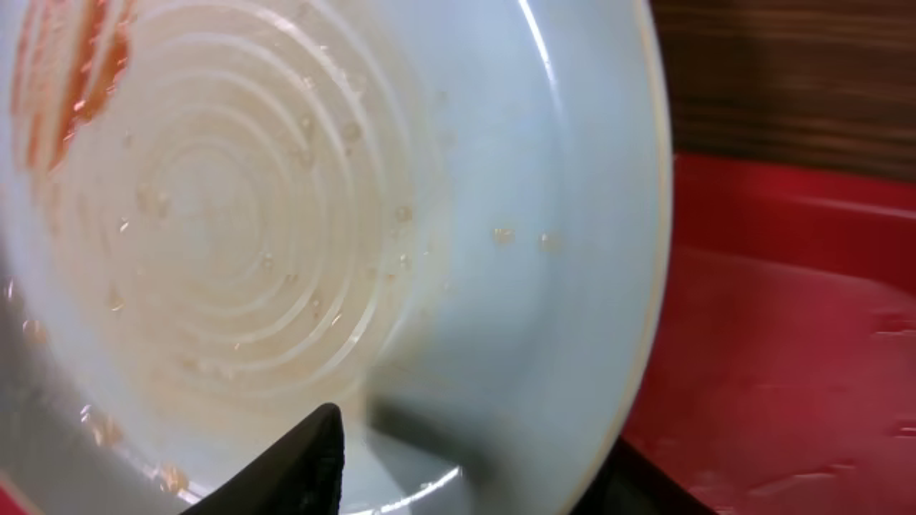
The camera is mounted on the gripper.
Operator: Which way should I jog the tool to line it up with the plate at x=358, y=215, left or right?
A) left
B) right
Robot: A) left
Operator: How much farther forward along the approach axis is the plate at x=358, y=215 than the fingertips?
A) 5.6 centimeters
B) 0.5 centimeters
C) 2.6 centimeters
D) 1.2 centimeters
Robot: C) 2.6 centimeters
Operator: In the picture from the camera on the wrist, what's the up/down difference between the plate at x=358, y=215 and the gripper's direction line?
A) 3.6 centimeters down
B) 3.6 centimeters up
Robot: B) 3.6 centimeters up
